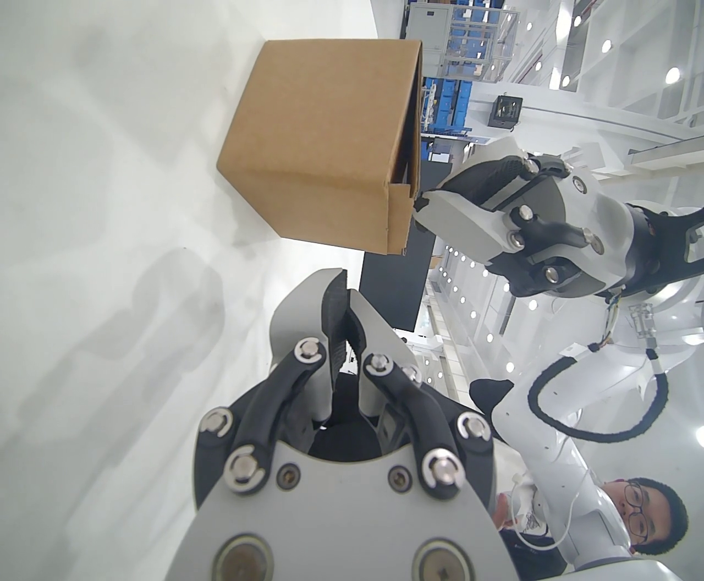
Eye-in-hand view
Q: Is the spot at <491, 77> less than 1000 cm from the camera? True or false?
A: True.
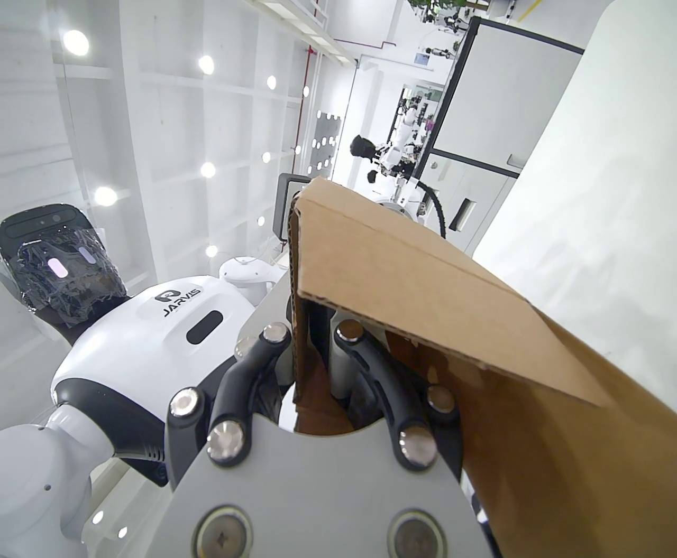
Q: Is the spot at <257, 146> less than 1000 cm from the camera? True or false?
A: True.
